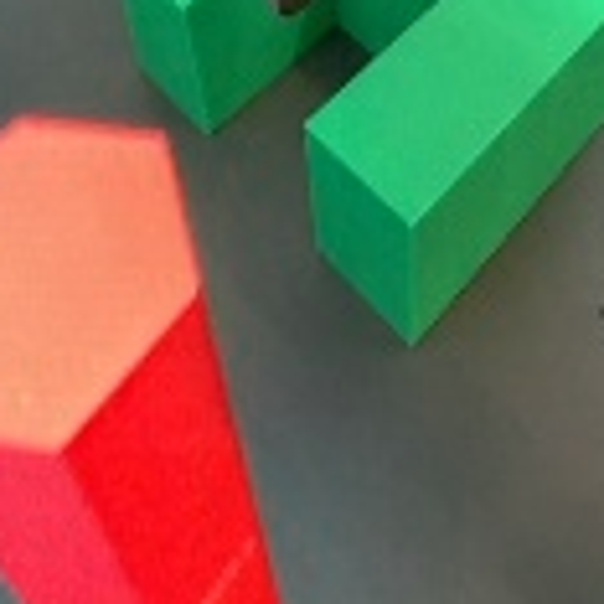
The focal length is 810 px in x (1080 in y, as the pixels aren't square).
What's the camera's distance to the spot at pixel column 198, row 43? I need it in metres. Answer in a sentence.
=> The depth of the spot at pixel column 198, row 43 is 0.190 m.
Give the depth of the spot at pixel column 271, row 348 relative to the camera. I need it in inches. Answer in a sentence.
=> Looking through the camera, the spot at pixel column 271, row 348 is about 6.9 in away.
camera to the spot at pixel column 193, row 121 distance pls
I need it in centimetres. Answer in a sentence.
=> The range from the camera to the spot at pixel column 193, row 121 is 20.9 cm.
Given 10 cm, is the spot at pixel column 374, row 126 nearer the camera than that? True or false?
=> false
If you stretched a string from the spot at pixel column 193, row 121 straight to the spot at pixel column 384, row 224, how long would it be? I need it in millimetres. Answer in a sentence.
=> The Euclidean distance from the spot at pixel column 193, row 121 to the spot at pixel column 384, row 224 measures 73 mm.
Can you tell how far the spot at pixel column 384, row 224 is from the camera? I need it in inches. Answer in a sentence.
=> Along the camera's viewing axis, the spot at pixel column 384, row 224 is 6.1 in out.
